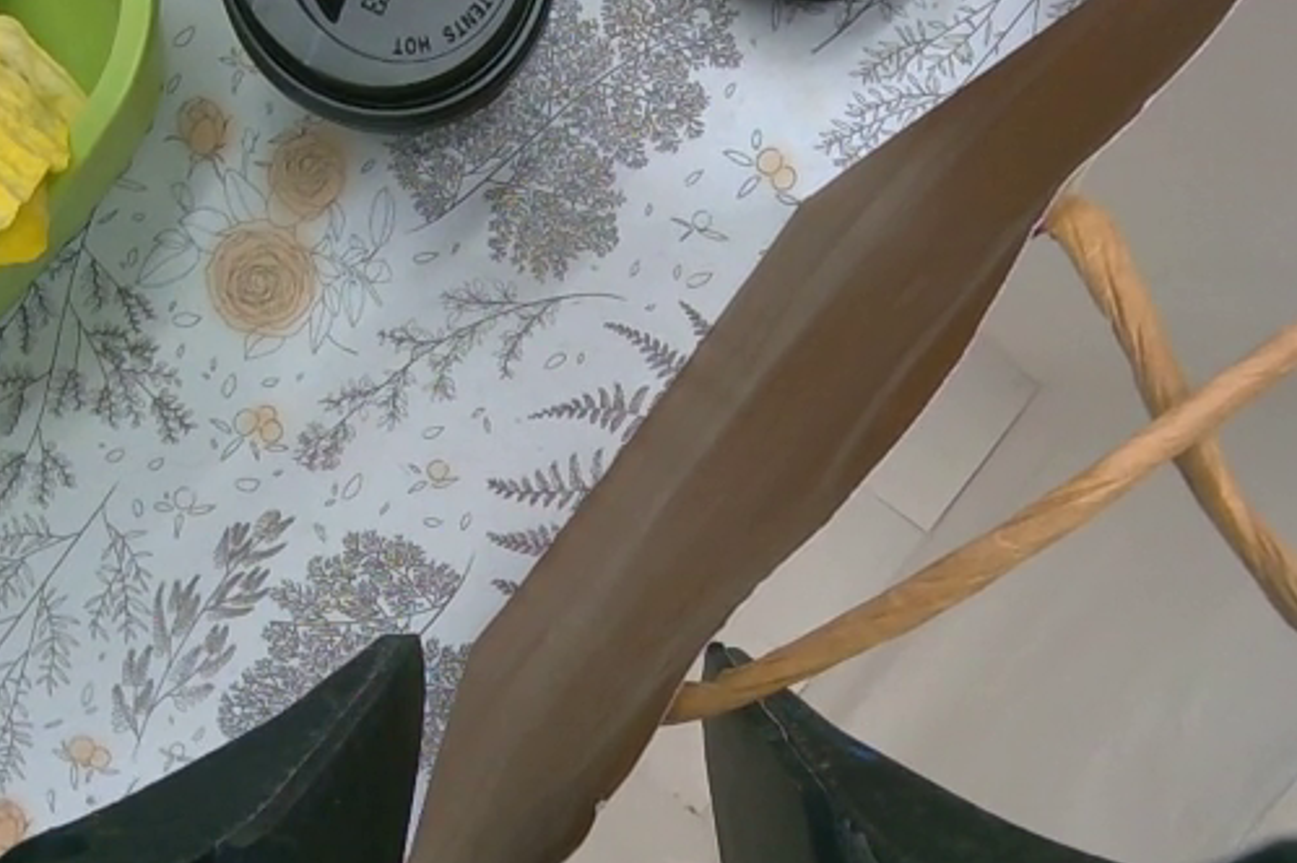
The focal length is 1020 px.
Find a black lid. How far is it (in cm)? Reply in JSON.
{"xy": [391, 19], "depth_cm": 25.9}
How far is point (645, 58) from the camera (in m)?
0.358
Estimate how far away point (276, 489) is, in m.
0.377
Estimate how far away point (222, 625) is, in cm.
38.4
